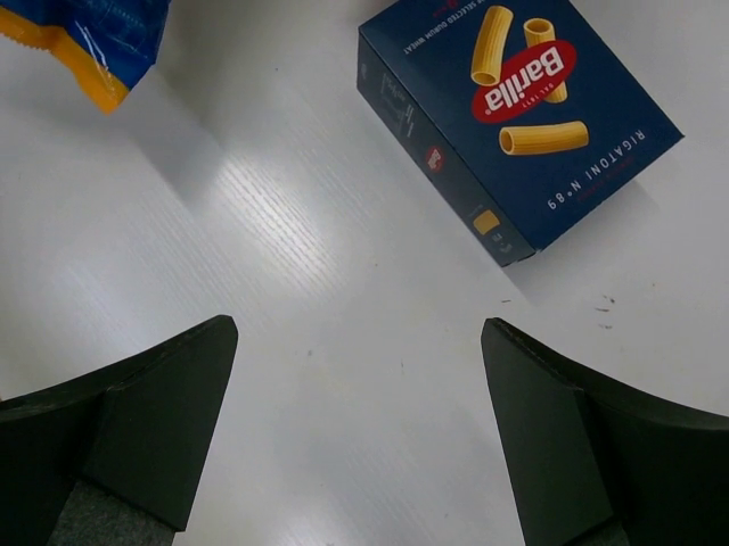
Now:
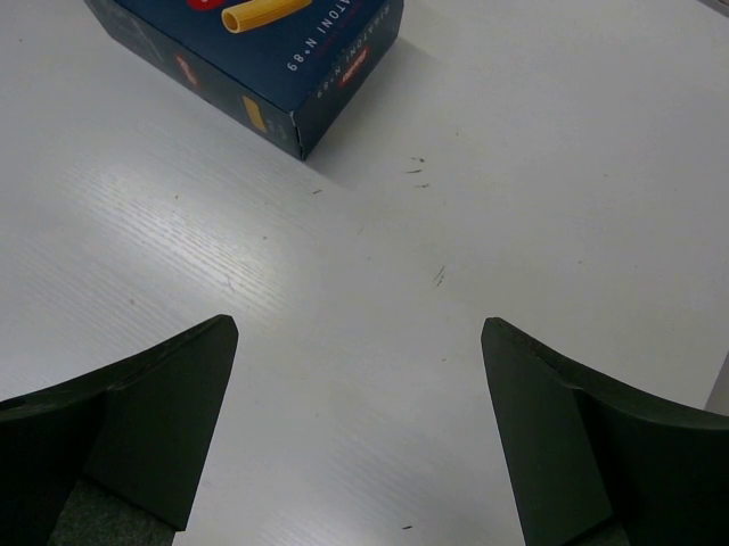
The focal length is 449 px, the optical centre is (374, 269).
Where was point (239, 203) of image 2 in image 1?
[432, 289]
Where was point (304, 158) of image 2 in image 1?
[504, 265]
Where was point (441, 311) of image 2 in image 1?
hidden
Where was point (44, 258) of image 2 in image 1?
[244, 286]
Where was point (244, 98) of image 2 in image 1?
[488, 211]
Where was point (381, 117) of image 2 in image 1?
[586, 246]
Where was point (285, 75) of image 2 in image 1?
[541, 209]
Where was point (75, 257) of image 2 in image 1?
[271, 294]
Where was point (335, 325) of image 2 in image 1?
[487, 436]
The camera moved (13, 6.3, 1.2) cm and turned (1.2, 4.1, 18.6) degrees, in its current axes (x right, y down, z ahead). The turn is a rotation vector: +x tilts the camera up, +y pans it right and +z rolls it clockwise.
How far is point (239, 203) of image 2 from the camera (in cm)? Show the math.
In image 1: (432, 289)
Lens distortion: small
With the camera's turn undone = (432, 289) rotated by (-1.2, -4.1, -18.6) degrees = (405, 284)
Parallax in x = 405 - 239 = 166 px
Pixels from centre = 405 - 374 = 31 px
Depth = (focal length * move right - pixels from centre * move ahead) / parallax = (449 * 13 - 31 * 1.2) / 166 = (5837 - 37.2) / 166 = 5799.8 / 166 = 34.9 cm
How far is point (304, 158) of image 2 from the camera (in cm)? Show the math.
In image 1: (504, 265)
Lens distortion: small
With the camera's turn undone = (504, 265) rotated by (-1.2, -4.1, -18.6) degrees = (464, 239)
Parallax in x = 464 - 304 = 160 px
Pixels from centre = 464 - 374 = 90 px
Depth = (focal length * move right - pixels from centre * move ahead) / parallax = (449 * 13 - 90 * 1.2) / 160 = (5837 - 108) / 160 = 5729 / 160 = 35.8 cm
